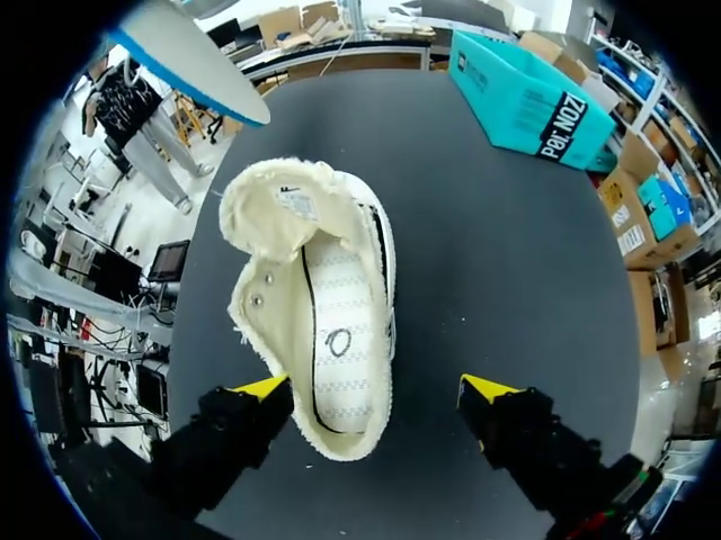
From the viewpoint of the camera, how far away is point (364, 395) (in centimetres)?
17.7

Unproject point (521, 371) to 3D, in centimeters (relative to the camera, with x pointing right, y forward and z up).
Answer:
(14.7, 19.5, -8.6)

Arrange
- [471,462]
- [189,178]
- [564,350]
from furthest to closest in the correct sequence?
[189,178]
[564,350]
[471,462]

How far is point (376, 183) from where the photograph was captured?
0.272 m

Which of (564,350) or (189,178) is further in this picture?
(189,178)

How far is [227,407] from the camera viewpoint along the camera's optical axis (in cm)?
6.1

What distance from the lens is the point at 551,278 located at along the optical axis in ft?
0.735

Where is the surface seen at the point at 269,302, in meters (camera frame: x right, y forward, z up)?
(-0.073, 0.153, -0.010)

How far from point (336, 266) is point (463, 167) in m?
0.223

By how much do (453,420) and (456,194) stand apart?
0.252 meters

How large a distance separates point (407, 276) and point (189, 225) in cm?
181.4

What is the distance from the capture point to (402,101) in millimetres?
345

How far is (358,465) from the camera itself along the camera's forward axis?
0.580 feet

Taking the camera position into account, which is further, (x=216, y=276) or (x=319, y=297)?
(x=216, y=276)

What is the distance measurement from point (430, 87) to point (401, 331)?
51.5cm

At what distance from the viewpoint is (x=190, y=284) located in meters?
0.246

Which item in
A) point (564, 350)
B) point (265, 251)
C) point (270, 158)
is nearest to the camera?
point (265, 251)

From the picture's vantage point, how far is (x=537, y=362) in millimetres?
196

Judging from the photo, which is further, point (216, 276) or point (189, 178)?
point (189, 178)

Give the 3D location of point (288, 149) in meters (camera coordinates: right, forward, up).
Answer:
(-0.137, 0.311, 0.219)

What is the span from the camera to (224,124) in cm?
124.4

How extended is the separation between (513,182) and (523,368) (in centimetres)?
24.6

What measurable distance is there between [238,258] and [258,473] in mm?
251
